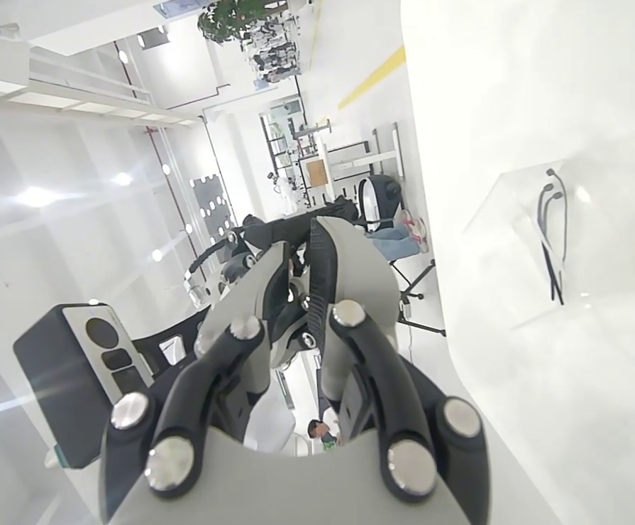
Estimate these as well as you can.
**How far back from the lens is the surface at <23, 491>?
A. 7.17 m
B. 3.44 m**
B

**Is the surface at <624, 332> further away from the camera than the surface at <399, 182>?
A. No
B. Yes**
A

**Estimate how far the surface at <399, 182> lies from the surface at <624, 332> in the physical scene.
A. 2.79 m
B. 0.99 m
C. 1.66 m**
A

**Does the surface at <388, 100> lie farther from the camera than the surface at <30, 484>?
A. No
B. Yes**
A

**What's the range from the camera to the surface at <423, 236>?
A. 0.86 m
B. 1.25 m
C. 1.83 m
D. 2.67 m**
D

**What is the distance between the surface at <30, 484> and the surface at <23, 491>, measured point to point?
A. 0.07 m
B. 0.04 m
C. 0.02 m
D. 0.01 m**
A

